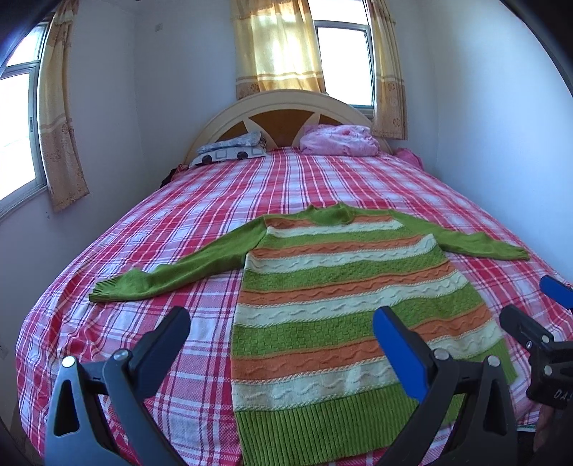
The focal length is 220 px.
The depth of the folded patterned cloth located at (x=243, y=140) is 1.49 meters.
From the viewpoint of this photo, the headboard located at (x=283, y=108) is 1.57 meters away.
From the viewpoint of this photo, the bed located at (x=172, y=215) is 0.69 meters away.
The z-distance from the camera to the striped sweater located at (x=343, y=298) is 0.31 meters.
